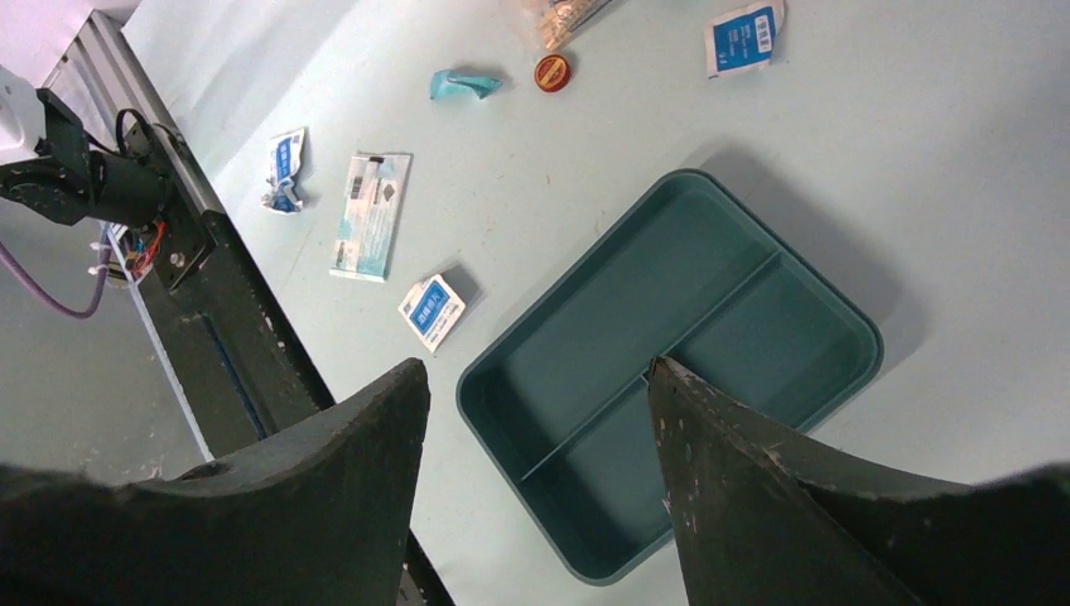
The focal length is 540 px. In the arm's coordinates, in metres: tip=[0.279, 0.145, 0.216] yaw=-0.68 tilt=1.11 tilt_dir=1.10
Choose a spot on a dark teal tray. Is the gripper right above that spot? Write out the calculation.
Dark teal tray: at (689, 289)
Spot straight below the gripper: (663, 388)
Gap right in the picture ≈ 0.018 m
Gap up in the picture ≈ 0.060 m
Picture right, in the arm's axes = (cos(yaw), sin(yaw)) = (cos(-0.68), sin(-0.68)) = (0.778, -0.629)
Picture up, in the arm's axes = (-sin(yaw), cos(yaw)) = (0.629, 0.778)
Move = gap right × picture right + gap up × picture up = 0.018 × (0.778, -0.629) + 0.060 × (0.629, 0.778) = (0.052, 0.035) m
New position = tip + move = (0.279, 0.145) + (0.052, 0.035) = (0.331, 0.180) m
Length of the move = √(0.052² + 0.035²) = 0.063 m
Lined up (within 0.02 m)? 0.063 ≥ 0.02, so no
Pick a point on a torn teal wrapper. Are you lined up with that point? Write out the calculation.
Torn teal wrapper: at (451, 82)
Spot straight below the gripper: (663, 388)
Gap right in the picture ≈ -0.148 m
Gap up in the picture ≈ 0.229 m
Picture right, in the arm's axes = (cos(yaw), sin(yaw)) = (cos(-0.68), sin(-0.68)) = (0.778, -0.629)
Picture up, in the arm's axes = (-sin(yaw), cos(yaw)) = (0.629, 0.778)
Move = gap right × picture right + gap up × picture up = -0.148 × (0.778, -0.629) + 0.229 × (0.629, 0.778) = (0.029, 0.271) m
New position = tip + move = (0.279, 0.145) + (0.029, 0.271) = (0.308, 0.416) m
Length of the move = √(0.029² + 0.271²) = 0.273 m
Lined up (within 0.02 m)? 0.273 ≥ 0.02, so no
